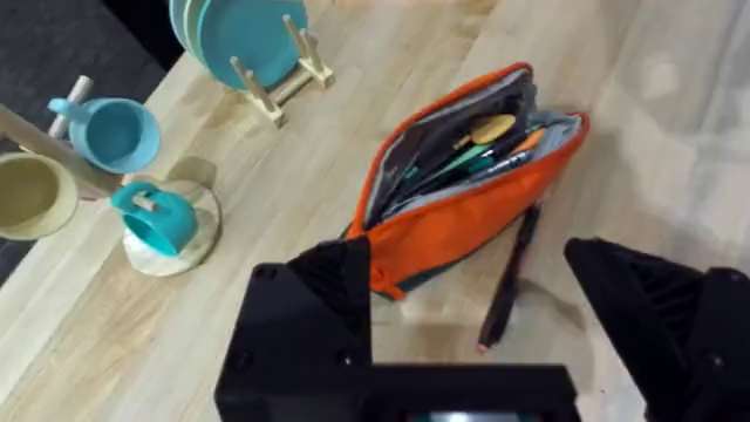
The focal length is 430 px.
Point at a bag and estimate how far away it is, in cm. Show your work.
Pixel: (425, 229)
Edges: (413, 115), (500, 230)
Size in the image = √((500 - 413)² + (230 - 115)²) = 144 px
True size ≈ 11.4 cm
Depth = focal length × true size / size in the image = 430 × 11.4 / 144 = 34.0 cm
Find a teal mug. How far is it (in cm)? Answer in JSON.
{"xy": [165, 226], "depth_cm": 34.1}
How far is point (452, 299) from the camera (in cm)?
36.6
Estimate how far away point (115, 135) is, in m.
0.338
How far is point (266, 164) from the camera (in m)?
0.442
